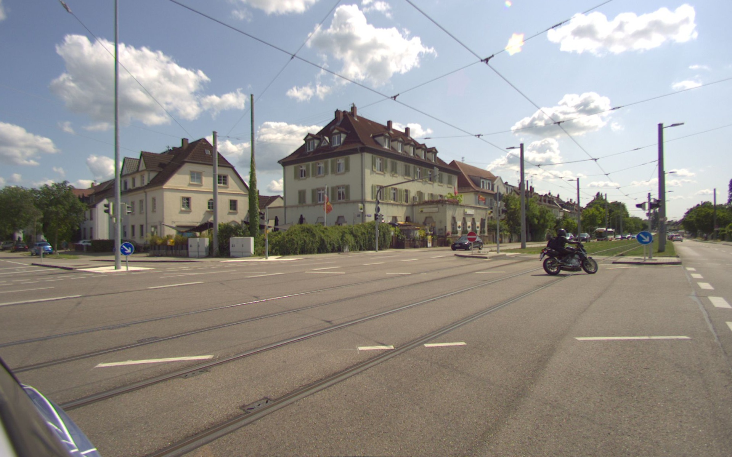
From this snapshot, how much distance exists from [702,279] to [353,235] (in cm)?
2462

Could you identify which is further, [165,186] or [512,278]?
[165,186]

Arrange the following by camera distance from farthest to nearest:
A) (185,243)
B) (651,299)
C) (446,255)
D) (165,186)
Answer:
(165,186), (185,243), (446,255), (651,299)

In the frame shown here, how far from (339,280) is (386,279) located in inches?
54.0

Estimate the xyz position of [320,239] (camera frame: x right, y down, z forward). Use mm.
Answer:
(-3078, 916, 29416)

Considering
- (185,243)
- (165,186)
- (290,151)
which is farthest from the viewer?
(290,151)

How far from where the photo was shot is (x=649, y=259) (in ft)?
54.5

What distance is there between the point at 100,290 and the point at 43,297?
1164 mm

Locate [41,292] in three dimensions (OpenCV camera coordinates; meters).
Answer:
(-7.83, 1.56, 9.34)

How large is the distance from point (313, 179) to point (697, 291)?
1519 inches

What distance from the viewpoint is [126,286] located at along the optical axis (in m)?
9.91

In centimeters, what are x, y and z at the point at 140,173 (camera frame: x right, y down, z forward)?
(-2725, -647, 4709)

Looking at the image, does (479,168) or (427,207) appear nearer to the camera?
(427,207)

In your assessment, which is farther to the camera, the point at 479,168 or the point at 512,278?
the point at 479,168

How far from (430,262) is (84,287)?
40.2 ft

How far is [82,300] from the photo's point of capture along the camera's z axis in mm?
8016

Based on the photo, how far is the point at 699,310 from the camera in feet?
19.9

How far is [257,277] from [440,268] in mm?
6587

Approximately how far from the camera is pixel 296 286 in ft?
32.9

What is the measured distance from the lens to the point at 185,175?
4355 centimetres

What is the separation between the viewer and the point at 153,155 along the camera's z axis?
1863 inches

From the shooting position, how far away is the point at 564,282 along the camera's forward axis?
9929mm

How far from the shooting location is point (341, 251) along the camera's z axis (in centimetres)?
2997
